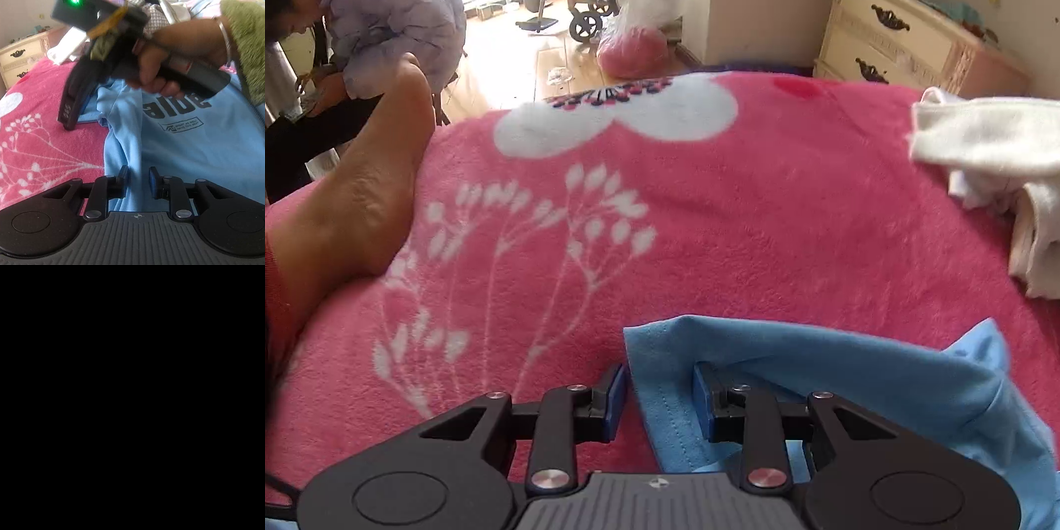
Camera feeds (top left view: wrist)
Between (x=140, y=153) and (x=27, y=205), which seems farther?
(x=140, y=153)

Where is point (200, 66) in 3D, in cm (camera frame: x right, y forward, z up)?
(6.7, 13.3, 6.7)

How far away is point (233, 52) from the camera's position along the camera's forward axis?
4.55 inches

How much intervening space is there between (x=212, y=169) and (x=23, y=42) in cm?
120.6

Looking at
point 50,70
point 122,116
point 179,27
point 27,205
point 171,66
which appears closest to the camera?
point 27,205

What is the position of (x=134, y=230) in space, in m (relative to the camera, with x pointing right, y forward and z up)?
(0.000, 0.051, -0.038)

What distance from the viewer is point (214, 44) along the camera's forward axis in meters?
0.115

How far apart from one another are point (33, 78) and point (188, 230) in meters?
0.476

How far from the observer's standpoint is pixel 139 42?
0.127 meters

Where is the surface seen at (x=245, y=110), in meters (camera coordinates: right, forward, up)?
(0.222, 0.241, 0.044)

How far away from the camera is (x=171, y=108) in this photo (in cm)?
24.9

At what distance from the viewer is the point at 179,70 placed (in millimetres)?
142

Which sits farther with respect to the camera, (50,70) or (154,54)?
(50,70)

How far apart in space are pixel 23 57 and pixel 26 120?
0.961 m

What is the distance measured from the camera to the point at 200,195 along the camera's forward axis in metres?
0.073

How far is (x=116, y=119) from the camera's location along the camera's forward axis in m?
0.194

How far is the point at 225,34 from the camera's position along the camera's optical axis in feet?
0.347

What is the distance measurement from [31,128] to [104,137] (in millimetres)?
134

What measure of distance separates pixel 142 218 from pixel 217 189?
4.8cm

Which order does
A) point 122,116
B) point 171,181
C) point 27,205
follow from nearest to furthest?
point 27,205, point 171,181, point 122,116

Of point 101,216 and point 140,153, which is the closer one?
point 101,216

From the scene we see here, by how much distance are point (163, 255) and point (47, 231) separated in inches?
1.80

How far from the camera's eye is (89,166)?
17.5cm
